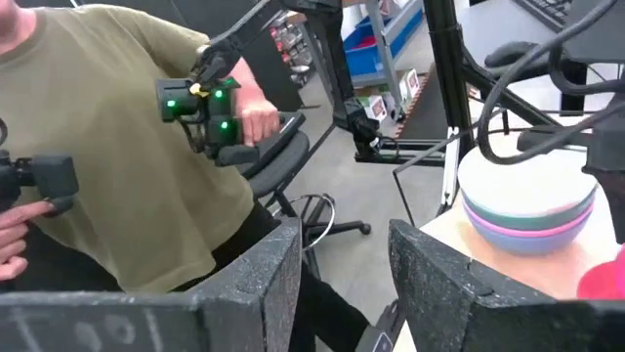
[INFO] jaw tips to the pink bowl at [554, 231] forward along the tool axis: 22.8 cm.
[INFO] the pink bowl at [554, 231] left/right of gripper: Right.
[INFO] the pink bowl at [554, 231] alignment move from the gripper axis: 27.1 cm to the right; 13.2 cm down.
